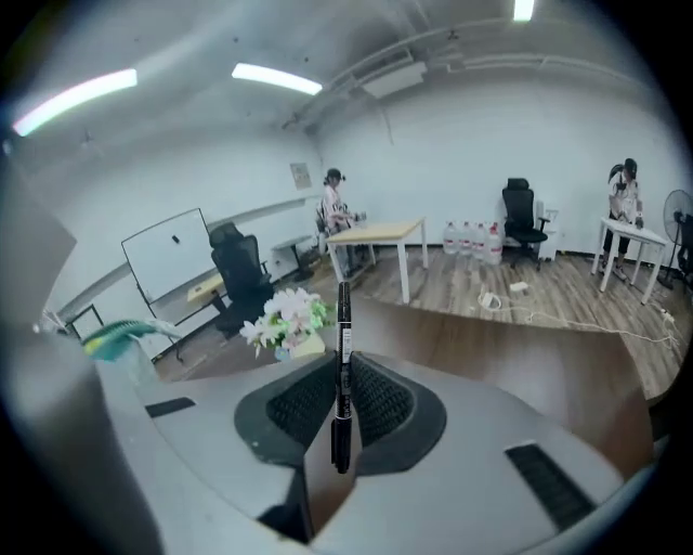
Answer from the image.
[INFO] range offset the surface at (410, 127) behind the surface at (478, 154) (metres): 0.38
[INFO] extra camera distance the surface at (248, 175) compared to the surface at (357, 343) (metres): 1.94
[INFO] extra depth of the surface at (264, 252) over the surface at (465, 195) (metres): 0.70
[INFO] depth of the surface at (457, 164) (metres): 2.00
